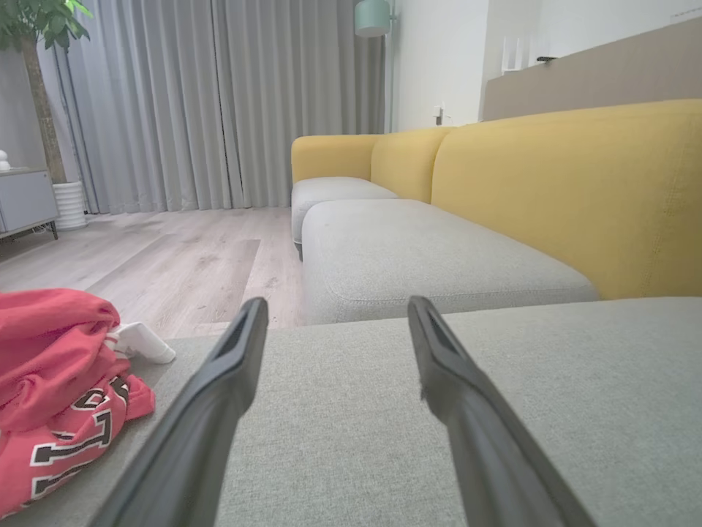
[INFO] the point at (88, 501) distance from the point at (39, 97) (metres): 3.4
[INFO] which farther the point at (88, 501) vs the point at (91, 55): point at (91, 55)
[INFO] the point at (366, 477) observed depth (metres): 0.2
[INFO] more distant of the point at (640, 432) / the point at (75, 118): point at (75, 118)
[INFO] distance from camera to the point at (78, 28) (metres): 2.4
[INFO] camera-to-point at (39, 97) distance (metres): 2.5
